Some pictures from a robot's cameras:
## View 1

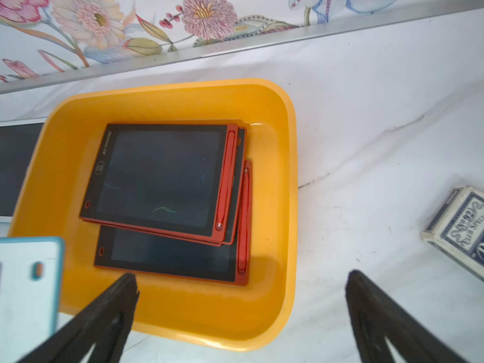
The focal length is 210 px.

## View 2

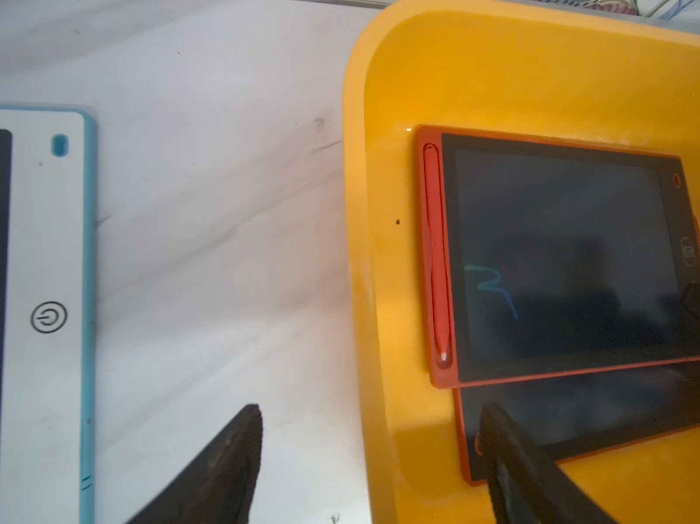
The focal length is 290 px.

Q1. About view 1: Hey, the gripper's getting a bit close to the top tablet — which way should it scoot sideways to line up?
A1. left

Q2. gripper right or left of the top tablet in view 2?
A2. left

